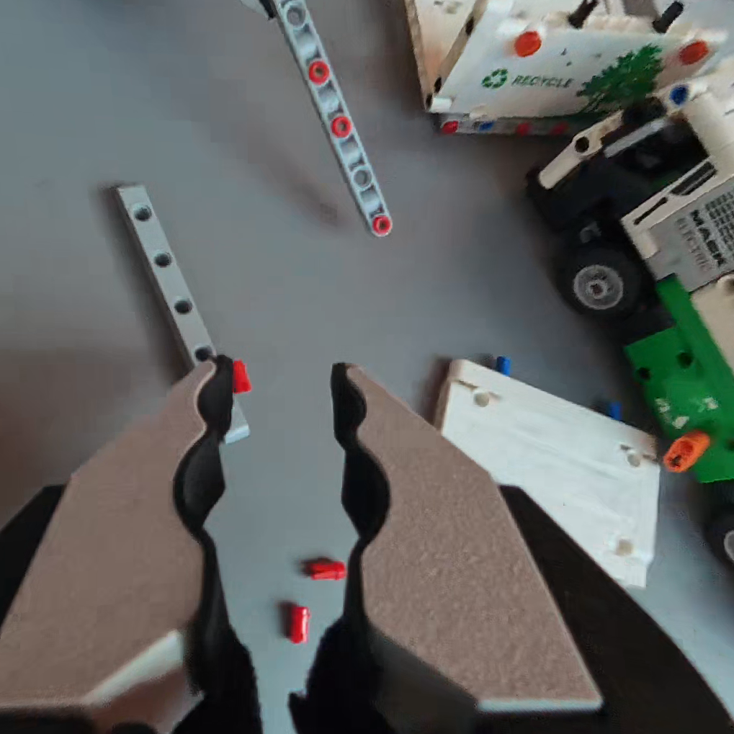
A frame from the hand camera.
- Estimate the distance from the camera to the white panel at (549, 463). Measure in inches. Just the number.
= 8.2
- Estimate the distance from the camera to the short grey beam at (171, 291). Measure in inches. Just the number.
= 6.8
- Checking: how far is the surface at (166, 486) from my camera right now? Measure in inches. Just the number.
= 3.5
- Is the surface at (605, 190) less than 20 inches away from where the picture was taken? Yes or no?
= yes
